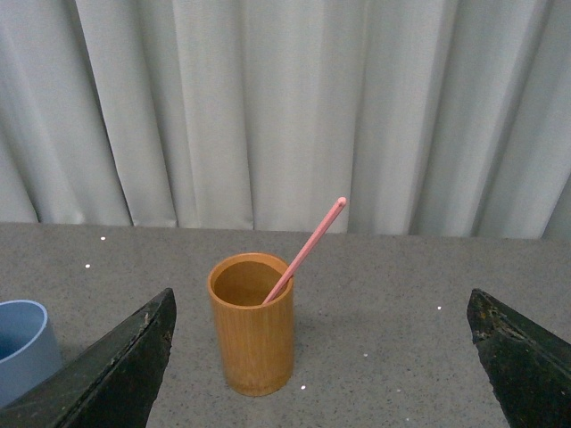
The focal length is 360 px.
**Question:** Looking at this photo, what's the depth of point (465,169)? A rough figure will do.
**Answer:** 0.60 meters

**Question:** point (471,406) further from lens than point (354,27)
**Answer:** No

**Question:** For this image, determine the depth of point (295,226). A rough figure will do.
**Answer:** 0.64 meters

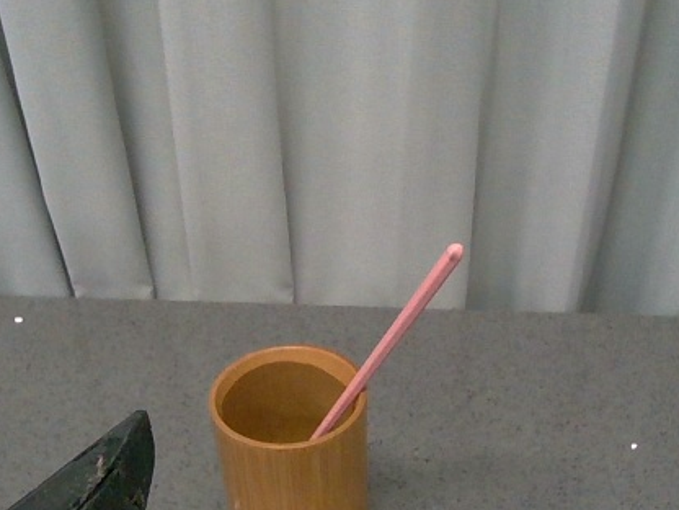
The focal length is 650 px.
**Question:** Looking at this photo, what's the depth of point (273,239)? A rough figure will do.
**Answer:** 0.61 meters

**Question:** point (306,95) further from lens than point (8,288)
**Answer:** No

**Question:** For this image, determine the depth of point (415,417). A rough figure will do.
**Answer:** 0.50 meters

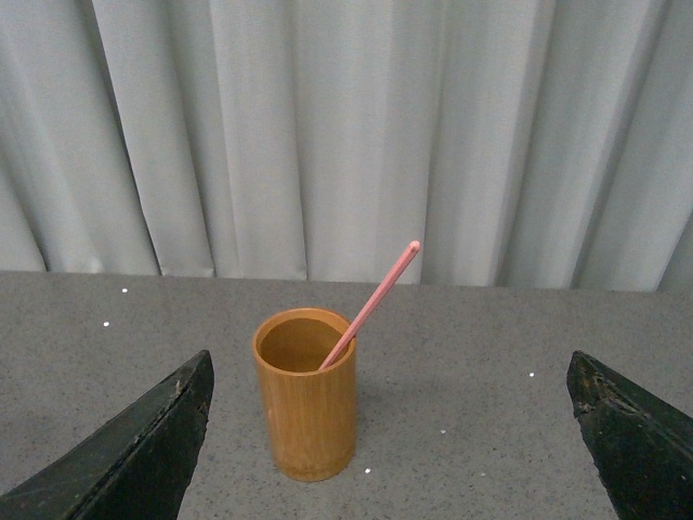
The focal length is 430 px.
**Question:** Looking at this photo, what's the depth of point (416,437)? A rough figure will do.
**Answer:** 0.41 meters

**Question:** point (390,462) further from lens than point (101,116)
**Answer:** No

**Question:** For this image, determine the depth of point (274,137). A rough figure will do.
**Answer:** 0.53 meters

